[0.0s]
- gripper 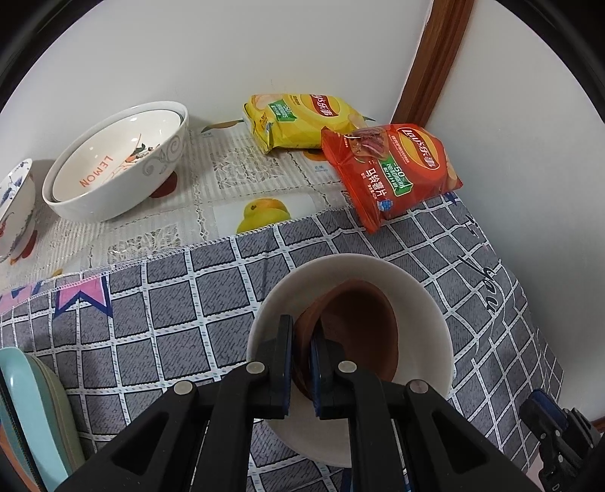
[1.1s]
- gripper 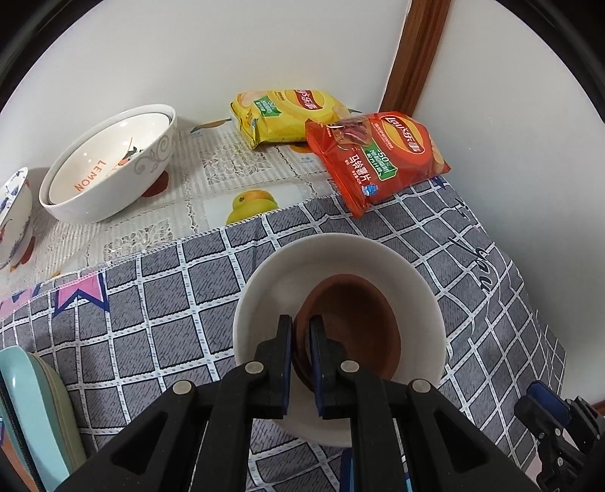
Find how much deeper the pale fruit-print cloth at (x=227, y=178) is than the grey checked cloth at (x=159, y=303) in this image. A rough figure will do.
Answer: 8cm.
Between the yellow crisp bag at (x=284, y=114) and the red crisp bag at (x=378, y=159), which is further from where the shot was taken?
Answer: The yellow crisp bag.
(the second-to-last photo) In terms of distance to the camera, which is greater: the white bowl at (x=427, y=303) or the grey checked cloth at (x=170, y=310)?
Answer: The grey checked cloth.
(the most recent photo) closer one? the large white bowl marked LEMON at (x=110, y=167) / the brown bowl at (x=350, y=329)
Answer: The brown bowl.
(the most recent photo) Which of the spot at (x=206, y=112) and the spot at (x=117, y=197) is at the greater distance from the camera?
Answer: The spot at (x=206, y=112).
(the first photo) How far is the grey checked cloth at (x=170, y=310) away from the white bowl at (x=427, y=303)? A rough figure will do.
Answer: 18cm.
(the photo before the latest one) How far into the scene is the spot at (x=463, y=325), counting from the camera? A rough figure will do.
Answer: 17cm.
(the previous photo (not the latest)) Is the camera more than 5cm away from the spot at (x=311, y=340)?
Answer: Yes.
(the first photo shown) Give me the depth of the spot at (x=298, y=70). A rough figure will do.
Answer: 28cm.
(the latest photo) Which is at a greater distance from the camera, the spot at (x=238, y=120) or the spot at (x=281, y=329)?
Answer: The spot at (x=238, y=120).
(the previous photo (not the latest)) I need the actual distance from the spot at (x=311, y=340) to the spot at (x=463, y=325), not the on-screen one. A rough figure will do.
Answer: 17cm.
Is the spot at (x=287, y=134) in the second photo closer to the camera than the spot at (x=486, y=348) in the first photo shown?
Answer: No.
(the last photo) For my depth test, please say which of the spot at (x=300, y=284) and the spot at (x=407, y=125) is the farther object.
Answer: The spot at (x=407, y=125).
